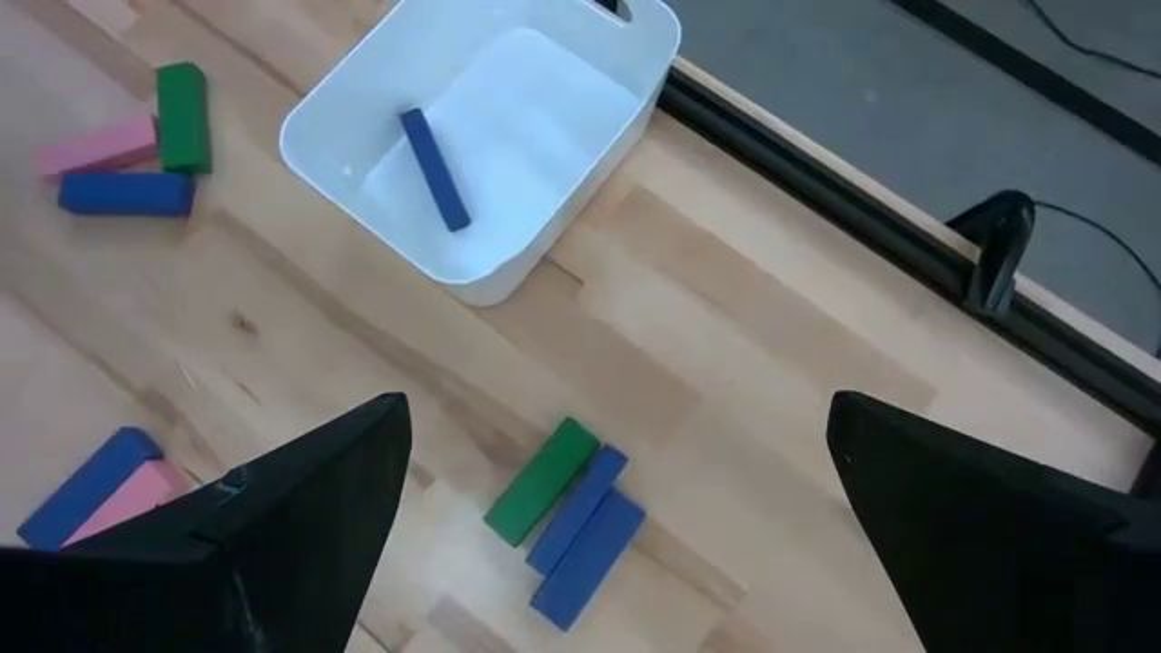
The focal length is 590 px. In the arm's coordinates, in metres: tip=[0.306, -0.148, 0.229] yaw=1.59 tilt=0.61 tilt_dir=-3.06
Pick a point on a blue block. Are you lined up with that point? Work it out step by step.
Blue block: pixel (610, 461)
Where the gripper would land if lowered straight down: (614, 456)
Offset right in the image ≈ -0.003 m
Offset up in the image ≈ -0.003 m
Image right, in the arm's axes = (cos(yaw), sin(yaw)) = (cos(1.59), sin(1.59)) = (-0.019, 1.000)
Image up, in the arm's axes = (-sin(yaw), cos(yaw)) = (-1.000, -0.019)
Move = offset right × image right + offset up × image up = -0.003 × (-0.019, 1.000) + (-0.003) × (-1.000, -0.019) = (0.003, -0.003) m
Target = tip + move = (0.306, -0.148) + (0.003, -0.003) = (0.309, -0.151) m
Length of the move = √(0.003² + (-0.003)²) = 0.004 m
Lined up (within 0.02 m)? 0.004 < 0.02, so yes
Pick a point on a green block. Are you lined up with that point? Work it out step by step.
Green block: pixel (530, 496)
Where the gripper would land if lowered straight down: (614, 456)
Offset right in the image ≈ -0.046 m
Offset up in the image ≈ -0.021 m
Image right, in the arm's axes = (cos(yaw), sin(yaw)) = (cos(1.59), sin(1.59)) = (-0.019, 1.000)
Image up, in the arm's axes = (-sin(yaw), cos(yaw)) = (-1.000, -0.019)
Move = offset right × image right + offset up × image up = -0.046 × (-0.019, 1.000) + (-0.021) × (-1.000, -0.019) = (0.022, -0.046) m
Target = tip + move = (0.306, -0.148) + (0.022, -0.046) = (0.328, -0.194) m
Length of the move = √(0.022² + (-0.046)²) = 0.051 m
Lined up (within 0.02 m)? 0.051 ≥ 0.02, so no
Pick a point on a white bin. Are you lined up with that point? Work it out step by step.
White bin: pixel (530, 75)
Where the gripper would land if lowered straight down: (614, 456)
Offset right in the image ≈ -0.052 m
Offset up in the image ≈ 0.248 m
Image right, in the arm's axes = (cos(yaw), sin(yaw)) = (cos(1.59), sin(1.59)) = (-0.019, 1.000)
Image up, in the arm's axes = (-sin(yaw), cos(yaw)) = (-1.000, -0.019)
Move = offset right × image right + offset up × image up = -0.052 × (-0.019, 1.000) + 0.248 × (-1.000, -0.019) = (-0.247, -0.057) m
Target = tip + move = (0.306, -0.148) + (-0.247, -0.057) = (0.059, -0.205) m
Length of the move = √((-0.247)² + (-0.057)²) = 0.253 m
Lined up (within 0.02 m)? 0.253 ≥ 0.02, so no
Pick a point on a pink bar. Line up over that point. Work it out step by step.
Pink bar: pixel (118, 146)
Where the gripper would land if lowered straight down: (614, 456)
Offset right in the image ≈ -0.312 m
Offset up in the image ≈ 0.191 m
Image right, in the arm's axes = (cos(yaw), sin(yaw)) = (cos(1.59), sin(1.59)) = (-0.019, 1.000)
Image up, in the arm's axes = (-sin(yaw), cos(yaw)) = (-1.000, -0.019)
Move = offset right × image right + offset up × image up = -0.312 × (-0.019, 1.000) + 0.191 × (-1.000, -0.019) = (-0.185, -0.316) m
Target = tip + move = (0.306, -0.148) + (-0.185, -0.316) = (0.121, -0.464) m
Length of the move = √((-0.185)² + (-0.316)²) = 0.366 m
Already lined up (within 0.02 m)? 0.366 ≥ 0.02, so no
